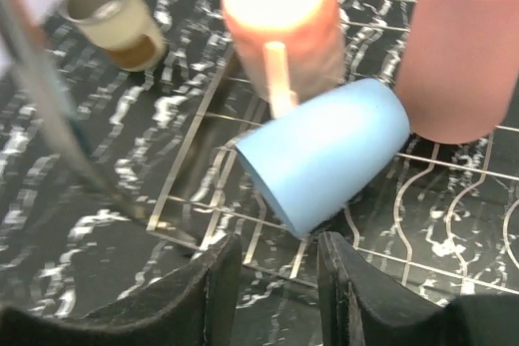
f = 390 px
<question>In a horizontally flipped copy of this photo, which side of the tan cup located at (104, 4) would the light blue tumbler be on: right or left?</question>
<answer>left</answer>
<question>Moving at the same steady speed straight from the camera, which could the gripper reach last, the tan cup or the light blue tumbler?</question>
<answer>the tan cup</answer>
<question>Which of the two gets the smaller horizontal pixel coordinate, the light blue tumbler or the tan cup?</question>
<answer>the tan cup</answer>
<question>Of the light blue tumbler and the tan cup, is the light blue tumbler the one that isn't nearer the camera?</question>
<answer>no</answer>
